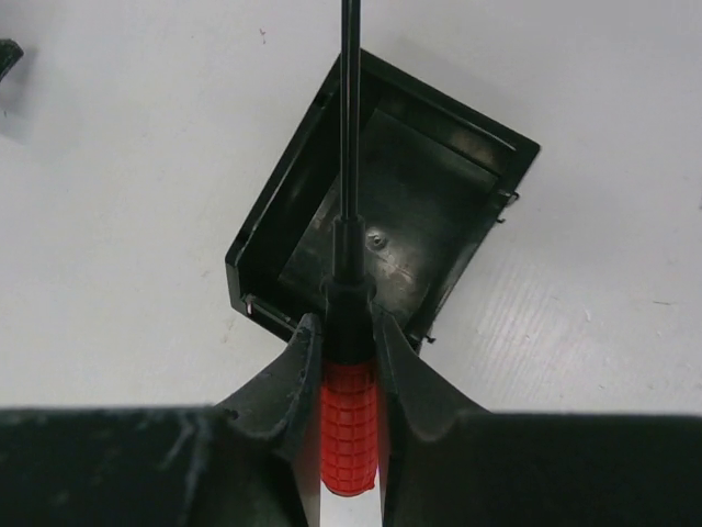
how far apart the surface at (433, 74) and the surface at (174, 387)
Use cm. 30.6 centimetres
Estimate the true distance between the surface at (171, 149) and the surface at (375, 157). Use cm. 16.2 centimetres
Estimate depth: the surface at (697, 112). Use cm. 29.2 centimetres
